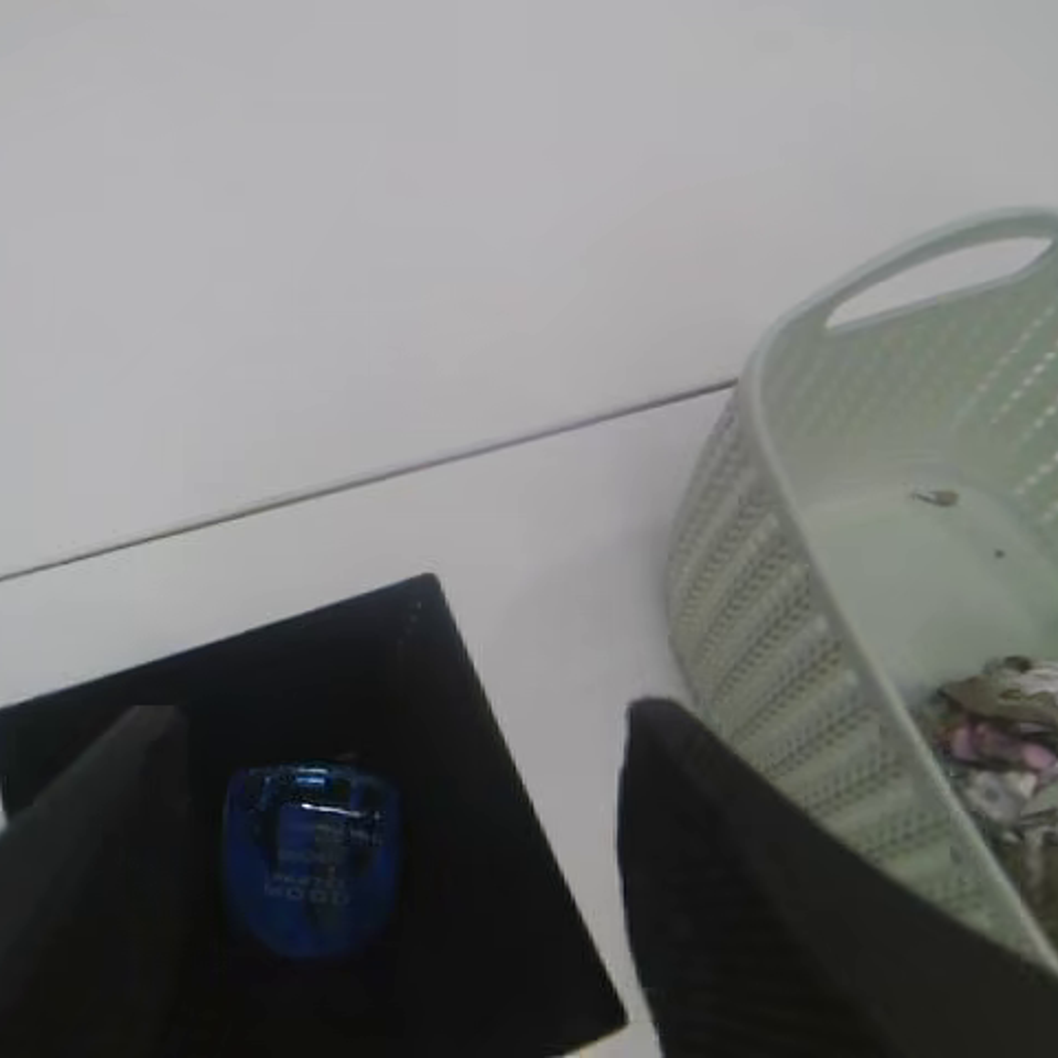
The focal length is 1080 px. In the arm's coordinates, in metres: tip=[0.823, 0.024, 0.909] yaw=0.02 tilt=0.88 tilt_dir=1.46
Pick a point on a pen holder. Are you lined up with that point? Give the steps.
Pen holder: at (499, 882)
Going straight down, the gripper lands at: (297, 939)
Gap right in the picture ≈ 0.022 m
Gap up in the picture ≈ -0.003 m
Picture right, in the arm's axes = (cos(yaw), sin(yaw)) = (cos(0.02), sin(0.02)) = (1.000, 0.020)
Picture up, in the arm's axes = (-sin(yaw), cos(yaw)) = (-0.020, 1.000)
Move = gap right * picture right + gap up * picture up = 0.022 * (1.000, 0.020) + (-0.003) * (-0.020, 1.000) = (0.022, -0.003) m
New position = tip + move = (0.823, 0.024) + (0.022, -0.003) = (0.845, 0.021) m
Distance to move = sqrt(0.022^2 + (-0.003)^2) = 0.022 m
Lined up (within 0.02 m)? 0.022 >= 0.02, so no
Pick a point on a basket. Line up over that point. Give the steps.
Basket: at (825, 574)
Going straight down, the gripper lands at: (297, 939)
Gap right in the picture ≈ 0.087 m
Gap up in the picture ≈ 0.054 m
Picture right, in the arm's axes = (cos(yaw), sin(yaw)) = (cos(0.02), sin(0.02)) = (1.000, 0.020)
Picture up, in the arm's axes = (-sin(yaw), cos(yaw)) = (-0.020, 1.000)
Move = gap right * picture right + gap up * picture up = 0.087 * (1.000, 0.020) + 0.054 * (-0.020, 1.000) = (0.086, 0.056) m
New position = tip + move = (0.823, 0.024) + (0.086, 0.056) = (0.909, 0.080) m
Distance to move = sqrt(0.086^2 + 0.056^2) = 0.103 m
Lined up to begin with (within 0.02 m)? 0.103 >= 0.02, so no
